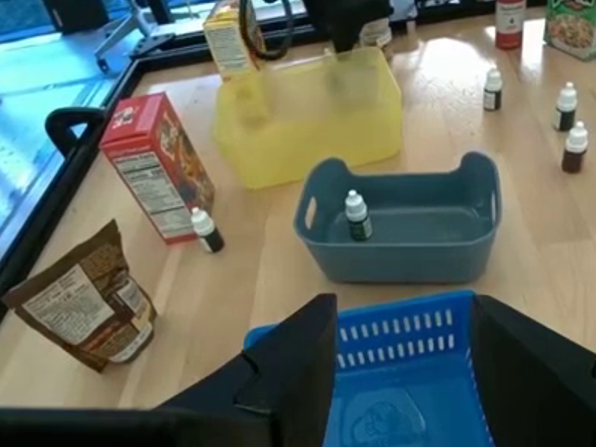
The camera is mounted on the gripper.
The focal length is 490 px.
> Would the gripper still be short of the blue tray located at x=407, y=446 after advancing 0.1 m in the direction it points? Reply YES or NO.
YES.
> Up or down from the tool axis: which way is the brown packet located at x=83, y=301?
In the gripper's own frame, the vertical direction toward the brown packet located at x=83, y=301 is down.
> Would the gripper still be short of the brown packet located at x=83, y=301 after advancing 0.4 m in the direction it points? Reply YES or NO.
NO.
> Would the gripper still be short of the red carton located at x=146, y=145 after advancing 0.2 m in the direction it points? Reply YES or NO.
YES.
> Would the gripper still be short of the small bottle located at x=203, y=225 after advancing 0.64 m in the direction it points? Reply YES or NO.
NO.
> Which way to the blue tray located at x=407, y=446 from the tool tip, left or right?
With the gripper as reference, the blue tray located at x=407, y=446 sits to the right.
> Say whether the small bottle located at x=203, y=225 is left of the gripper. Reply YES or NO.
YES.
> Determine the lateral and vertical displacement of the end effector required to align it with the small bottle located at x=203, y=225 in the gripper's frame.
In the tool frame, pointing the fingers straight at the small bottle located at x=203, y=225 calls for a shift of 0.147 m to the left and 0.088 m down.
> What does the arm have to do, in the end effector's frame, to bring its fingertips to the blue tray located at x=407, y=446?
Using the gripper's own axes, the move from the fingertips to the blue tray located at x=407, y=446 is 0.021 m to the right, 0.177 m down and 0.145 m forward.
